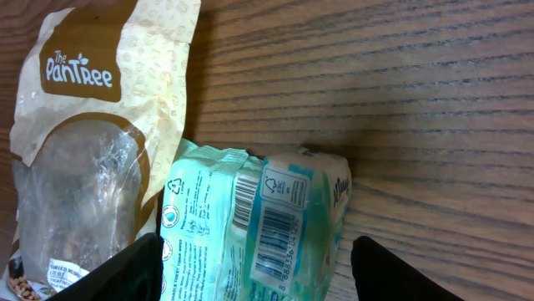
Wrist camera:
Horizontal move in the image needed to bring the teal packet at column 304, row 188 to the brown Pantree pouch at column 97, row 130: left.
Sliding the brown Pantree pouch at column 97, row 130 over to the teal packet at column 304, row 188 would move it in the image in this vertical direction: down.
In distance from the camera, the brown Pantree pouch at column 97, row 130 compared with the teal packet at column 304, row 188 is farther.
